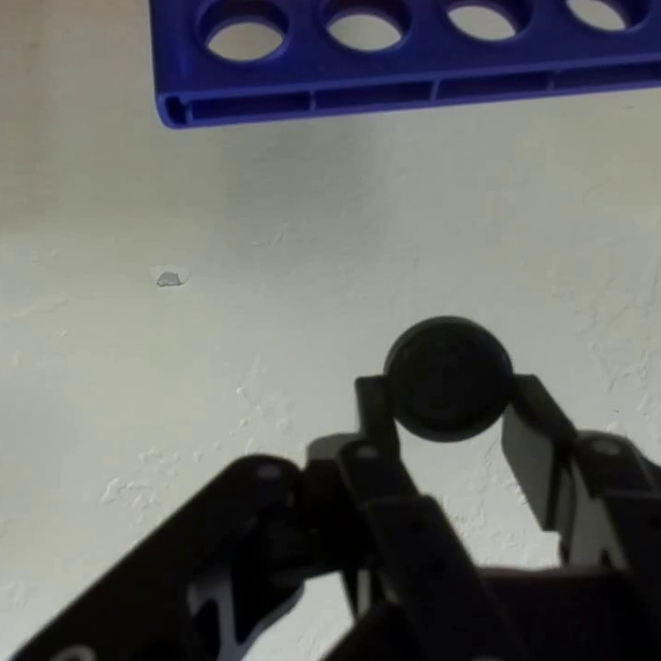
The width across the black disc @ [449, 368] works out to 3 centimetres.
